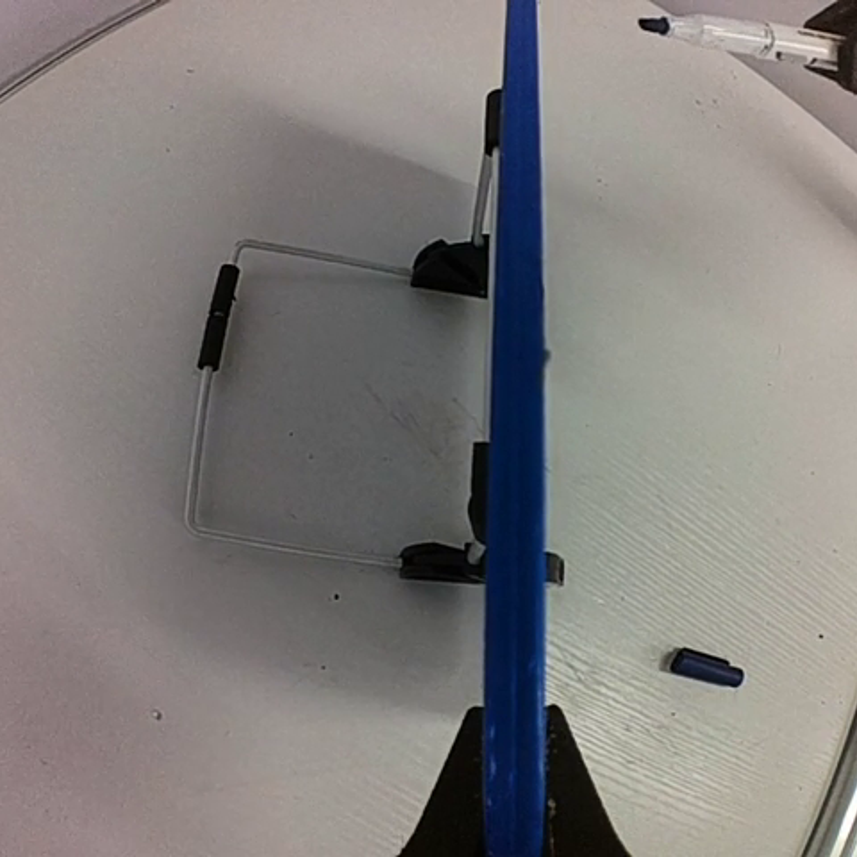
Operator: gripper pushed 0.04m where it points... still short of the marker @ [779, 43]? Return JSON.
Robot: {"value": true}
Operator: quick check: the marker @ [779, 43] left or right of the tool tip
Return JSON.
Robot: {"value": "right"}
